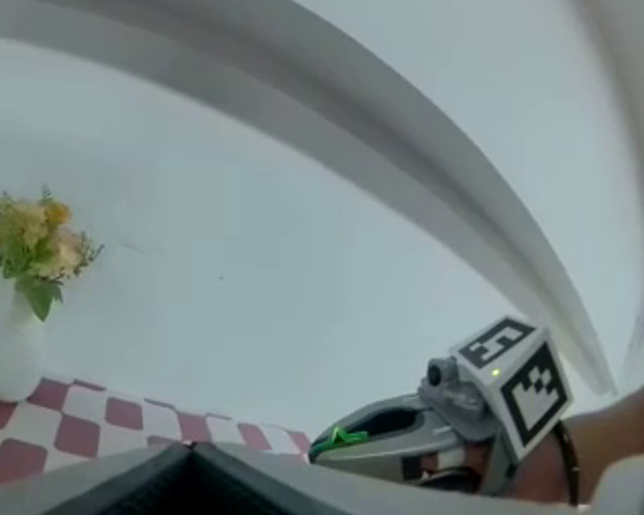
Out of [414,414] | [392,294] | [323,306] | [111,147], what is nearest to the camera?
[414,414]

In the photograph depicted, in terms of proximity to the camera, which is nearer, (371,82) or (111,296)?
(111,296)

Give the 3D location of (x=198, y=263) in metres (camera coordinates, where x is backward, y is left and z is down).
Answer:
(-0.531, 0.219, 0.008)

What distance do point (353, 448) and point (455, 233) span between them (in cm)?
79.9

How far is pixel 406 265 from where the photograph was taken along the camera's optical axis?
0.81 m

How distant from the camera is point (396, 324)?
0.82 metres

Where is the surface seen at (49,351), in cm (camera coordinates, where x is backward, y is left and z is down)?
(-38.6, 47.5, 16.5)

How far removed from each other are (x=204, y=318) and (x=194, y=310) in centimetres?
2.7

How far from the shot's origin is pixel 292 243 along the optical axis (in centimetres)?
63.2

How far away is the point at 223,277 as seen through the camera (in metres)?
0.56

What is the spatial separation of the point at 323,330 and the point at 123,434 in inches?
18.40

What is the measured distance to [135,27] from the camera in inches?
16.82

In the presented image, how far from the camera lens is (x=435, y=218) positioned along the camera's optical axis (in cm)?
85.1

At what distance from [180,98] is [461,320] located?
0.95 m

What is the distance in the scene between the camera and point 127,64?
428 mm

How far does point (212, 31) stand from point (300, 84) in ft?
0.65

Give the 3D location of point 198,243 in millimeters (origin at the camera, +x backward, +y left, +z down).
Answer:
(-528, 217, -30)

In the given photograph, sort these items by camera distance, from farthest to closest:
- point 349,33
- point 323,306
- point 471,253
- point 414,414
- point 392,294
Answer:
point 471,253 > point 392,294 > point 323,306 > point 349,33 > point 414,414

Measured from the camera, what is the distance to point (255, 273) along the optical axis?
0.60m

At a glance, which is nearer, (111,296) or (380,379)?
(111,296)

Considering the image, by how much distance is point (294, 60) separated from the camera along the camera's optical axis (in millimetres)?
567

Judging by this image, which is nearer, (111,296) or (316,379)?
(111,296)

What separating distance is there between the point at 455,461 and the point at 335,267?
0.51 metres
